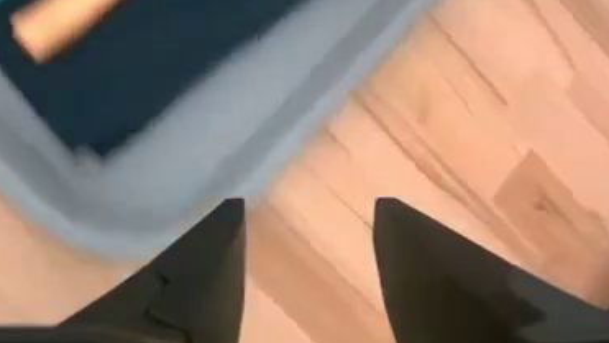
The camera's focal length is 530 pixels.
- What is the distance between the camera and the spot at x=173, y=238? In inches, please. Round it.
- 10 in
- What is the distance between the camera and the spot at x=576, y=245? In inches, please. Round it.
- 14 in
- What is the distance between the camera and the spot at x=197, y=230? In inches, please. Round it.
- 3 in
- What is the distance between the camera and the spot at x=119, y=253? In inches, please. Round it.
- 10 in
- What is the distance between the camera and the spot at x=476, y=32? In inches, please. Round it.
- 13 in
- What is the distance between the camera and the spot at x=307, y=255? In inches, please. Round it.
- 12 in
